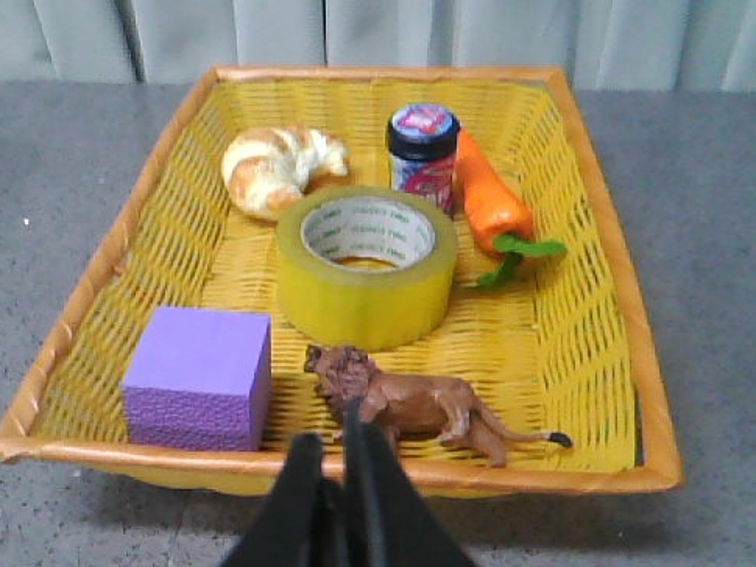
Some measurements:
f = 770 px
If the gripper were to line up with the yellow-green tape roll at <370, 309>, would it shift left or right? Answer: right
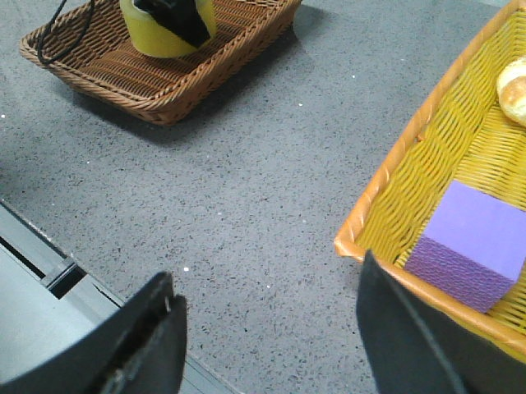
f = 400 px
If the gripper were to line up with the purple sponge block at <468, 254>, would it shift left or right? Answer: right
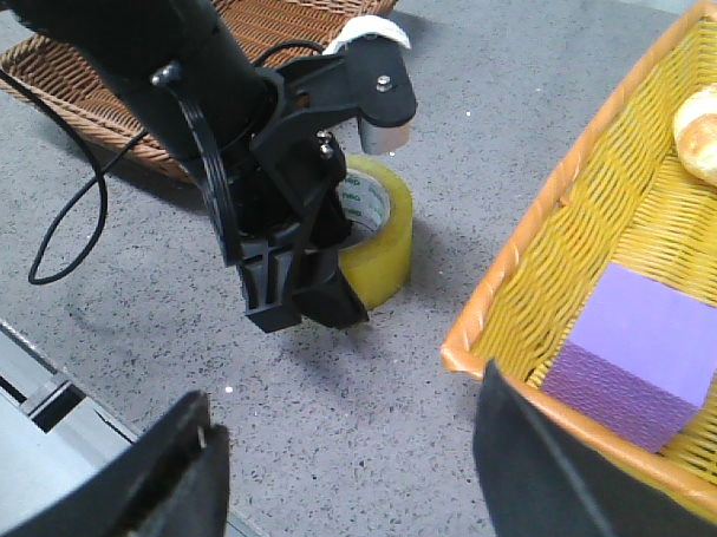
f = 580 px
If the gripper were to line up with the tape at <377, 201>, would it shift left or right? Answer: right
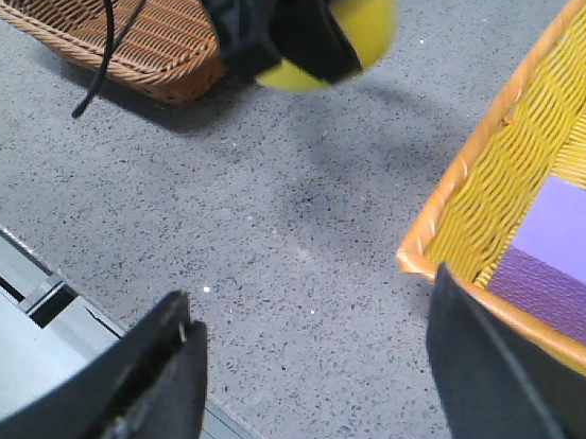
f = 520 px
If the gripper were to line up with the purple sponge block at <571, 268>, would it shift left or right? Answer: right
